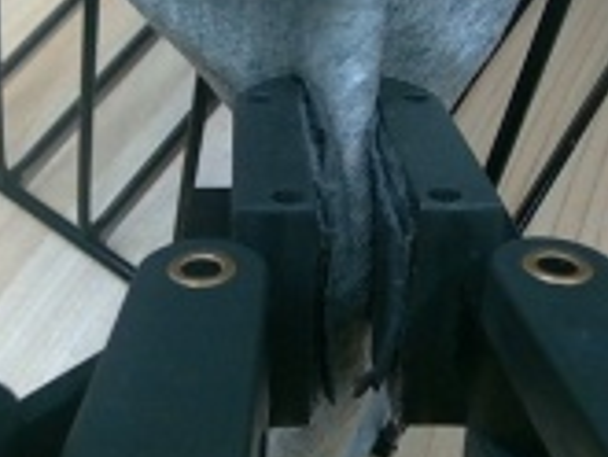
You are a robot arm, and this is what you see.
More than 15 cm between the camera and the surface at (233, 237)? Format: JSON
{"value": false}
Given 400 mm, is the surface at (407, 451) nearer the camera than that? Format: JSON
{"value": true}
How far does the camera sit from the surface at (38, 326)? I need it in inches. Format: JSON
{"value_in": 8.3}
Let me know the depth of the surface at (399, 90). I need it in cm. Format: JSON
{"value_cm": 11.6}
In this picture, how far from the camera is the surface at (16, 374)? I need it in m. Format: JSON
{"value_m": 0.207}
